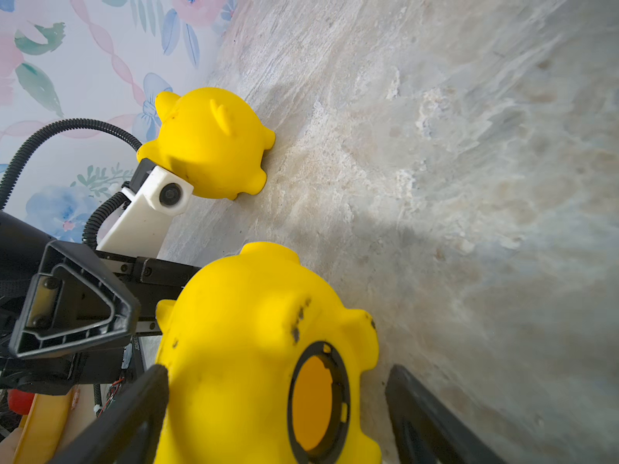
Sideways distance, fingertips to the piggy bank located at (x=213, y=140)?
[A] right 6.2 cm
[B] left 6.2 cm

[B] left 6.2 cm

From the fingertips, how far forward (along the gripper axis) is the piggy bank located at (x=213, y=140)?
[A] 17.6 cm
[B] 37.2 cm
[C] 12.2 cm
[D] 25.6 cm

[A] 17.6 cm

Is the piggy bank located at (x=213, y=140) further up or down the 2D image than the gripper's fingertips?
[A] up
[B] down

[A] up

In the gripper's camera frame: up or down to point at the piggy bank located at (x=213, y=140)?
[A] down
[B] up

[B] up

